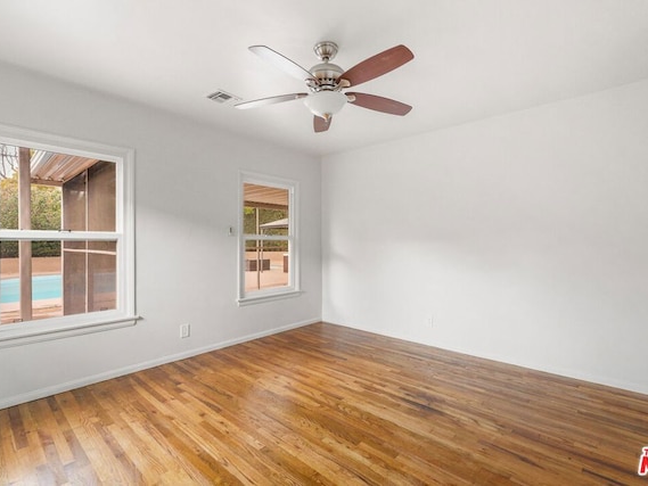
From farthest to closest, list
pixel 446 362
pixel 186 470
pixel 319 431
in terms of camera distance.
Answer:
pixel 446 362 → pixel 319 431 → pixel 186 470

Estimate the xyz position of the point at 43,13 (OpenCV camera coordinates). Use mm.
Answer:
(-1654, -1359, 2026)

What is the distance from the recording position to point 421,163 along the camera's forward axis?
417 centimetres

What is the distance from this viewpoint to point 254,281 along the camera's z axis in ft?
15.0

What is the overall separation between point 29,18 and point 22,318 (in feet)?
7.22

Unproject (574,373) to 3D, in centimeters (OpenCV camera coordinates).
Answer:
(233, 122, 311)

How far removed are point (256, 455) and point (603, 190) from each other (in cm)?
348

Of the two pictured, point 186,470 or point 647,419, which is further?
point 647,419

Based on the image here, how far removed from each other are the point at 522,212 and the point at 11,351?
4632 millimetres

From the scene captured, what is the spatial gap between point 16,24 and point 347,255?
3.94 m

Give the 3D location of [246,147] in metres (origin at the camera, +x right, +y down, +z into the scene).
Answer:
(-0.98, -1.21, 4.29)

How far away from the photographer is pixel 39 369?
2.77 m

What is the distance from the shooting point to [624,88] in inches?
112

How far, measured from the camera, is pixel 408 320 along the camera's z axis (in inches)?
170

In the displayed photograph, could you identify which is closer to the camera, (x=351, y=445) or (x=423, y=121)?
(x=351, y=445)

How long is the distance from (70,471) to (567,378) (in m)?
3.86

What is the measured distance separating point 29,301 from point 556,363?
474 cm

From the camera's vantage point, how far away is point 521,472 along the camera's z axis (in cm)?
185

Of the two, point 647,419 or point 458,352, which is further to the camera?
point 458,352

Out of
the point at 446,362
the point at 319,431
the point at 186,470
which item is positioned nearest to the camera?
the point at 186,470

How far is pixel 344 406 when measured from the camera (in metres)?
2.60

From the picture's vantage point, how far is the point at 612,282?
294 cm

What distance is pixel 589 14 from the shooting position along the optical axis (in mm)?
1992
